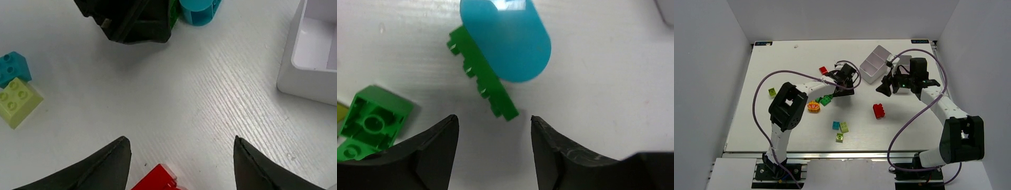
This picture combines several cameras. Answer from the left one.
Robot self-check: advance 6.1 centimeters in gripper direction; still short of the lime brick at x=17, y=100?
yes
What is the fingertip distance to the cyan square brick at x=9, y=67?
26.6 centimeters
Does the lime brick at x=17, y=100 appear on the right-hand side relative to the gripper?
no
